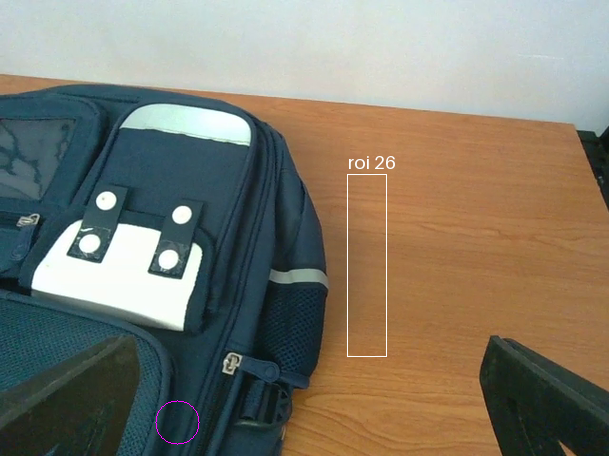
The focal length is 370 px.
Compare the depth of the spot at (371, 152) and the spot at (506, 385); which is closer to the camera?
the spot at (506, 385)
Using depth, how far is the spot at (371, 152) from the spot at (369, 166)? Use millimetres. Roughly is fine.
approximately 25 mm
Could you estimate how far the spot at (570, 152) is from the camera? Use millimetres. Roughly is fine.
approximately 448 mm
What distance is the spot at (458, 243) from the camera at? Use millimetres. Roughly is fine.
approximately 372 mm
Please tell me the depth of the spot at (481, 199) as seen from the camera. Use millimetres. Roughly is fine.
approximately 405 mm
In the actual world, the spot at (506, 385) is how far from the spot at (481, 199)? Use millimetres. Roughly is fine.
approximately 360 mm
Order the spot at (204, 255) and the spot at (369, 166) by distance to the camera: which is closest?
the spot at (204, 255)
